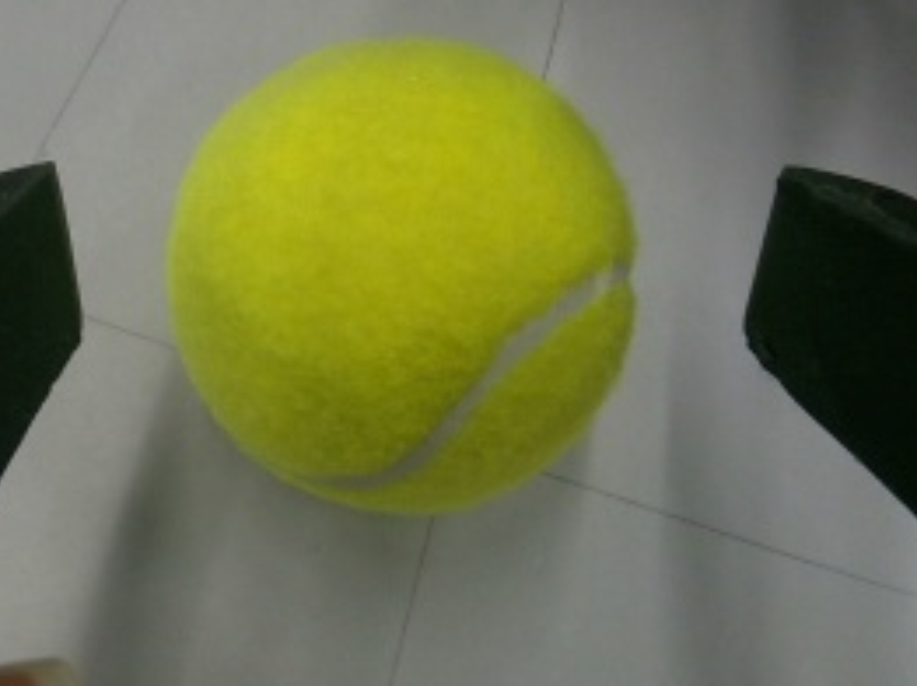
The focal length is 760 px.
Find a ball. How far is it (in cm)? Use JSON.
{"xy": [404, 274], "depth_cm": 8.1}
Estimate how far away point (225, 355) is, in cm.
9.0
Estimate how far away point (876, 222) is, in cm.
7.6
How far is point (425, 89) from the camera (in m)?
0.090
